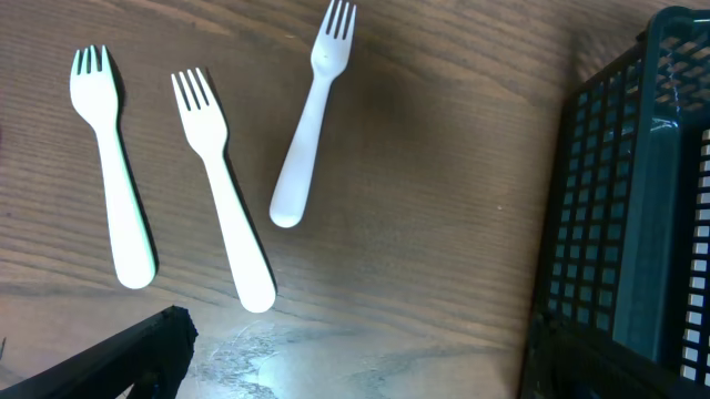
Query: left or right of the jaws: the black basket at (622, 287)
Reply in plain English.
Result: To bring the tool in line with the black basket at (622, 287), nudge it right.
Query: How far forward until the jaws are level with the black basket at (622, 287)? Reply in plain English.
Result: Counting only the direction the gripper points, the black basket at (622, 287) is ahead of the jaw tips by 7.1 cm.
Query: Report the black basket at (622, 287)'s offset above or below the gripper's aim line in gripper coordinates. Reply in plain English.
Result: The up/down move of the end effector in its own frame that lines it up with the black basket at (622, 287) is 4.6 cm down.
